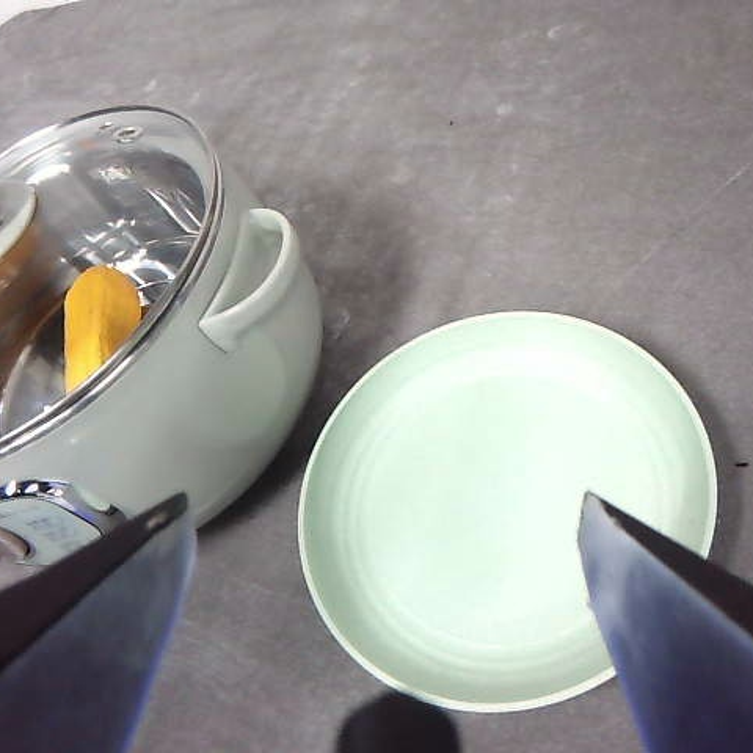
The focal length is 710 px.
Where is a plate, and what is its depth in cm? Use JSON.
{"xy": [457, 461], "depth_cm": 37.4}
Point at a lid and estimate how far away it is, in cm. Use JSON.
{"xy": [109, 187], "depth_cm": 43.0}
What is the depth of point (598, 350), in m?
0.360
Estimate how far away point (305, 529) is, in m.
0.361
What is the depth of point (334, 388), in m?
0.437
